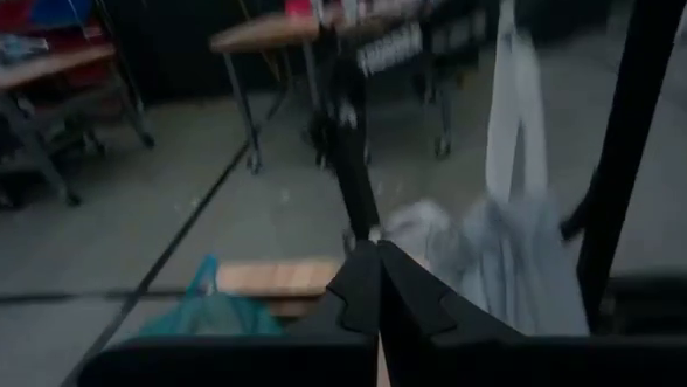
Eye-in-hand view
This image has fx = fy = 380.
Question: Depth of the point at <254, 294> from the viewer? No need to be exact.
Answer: Somewhere near 83 cm.

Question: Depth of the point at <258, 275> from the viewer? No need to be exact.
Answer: Somewhere near 88 cm.

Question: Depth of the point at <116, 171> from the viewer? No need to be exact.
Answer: Somewhere near 353 cm.

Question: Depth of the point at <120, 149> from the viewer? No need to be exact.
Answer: Somewhere near 400 cm.

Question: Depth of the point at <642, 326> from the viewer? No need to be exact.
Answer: Somewhere near 61 cm.

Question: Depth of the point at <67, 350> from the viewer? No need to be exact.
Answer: Somewhere near 178 cm.

